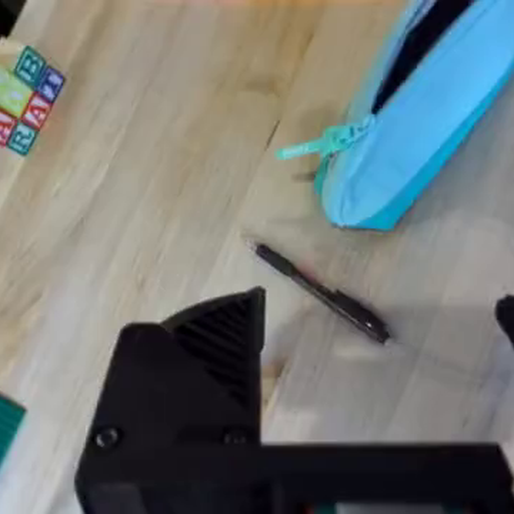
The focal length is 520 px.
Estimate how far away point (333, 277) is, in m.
0.420
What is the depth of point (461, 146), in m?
0.418
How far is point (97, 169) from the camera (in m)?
0.490
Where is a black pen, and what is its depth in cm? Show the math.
Pixel: (321, 291)
Endpoints: (257, 241), (390, 338)
Size in the image = √((390 - 257)² + (338 - 241)²) = 165 px
True size ≈ 13.1 cm
Depth = focal length · true size / size in the image = 520 · 13.1 / 165 = 41.3 cm
